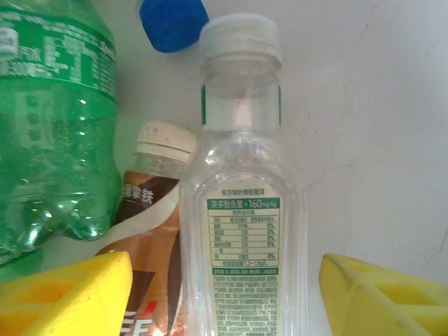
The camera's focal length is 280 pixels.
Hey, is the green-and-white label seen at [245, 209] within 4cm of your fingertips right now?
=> Yep.
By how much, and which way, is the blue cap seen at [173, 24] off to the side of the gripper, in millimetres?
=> Left: 26mm.
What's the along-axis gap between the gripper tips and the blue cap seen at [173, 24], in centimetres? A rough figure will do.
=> 8cm.
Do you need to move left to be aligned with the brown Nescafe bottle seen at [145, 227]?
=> Yep.
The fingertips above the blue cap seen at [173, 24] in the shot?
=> Nope.
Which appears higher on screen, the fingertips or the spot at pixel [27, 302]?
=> The fingertips.
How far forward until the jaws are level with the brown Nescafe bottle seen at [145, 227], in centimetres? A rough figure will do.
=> 4cm.
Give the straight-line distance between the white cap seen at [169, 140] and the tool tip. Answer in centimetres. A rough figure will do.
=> 7cm.
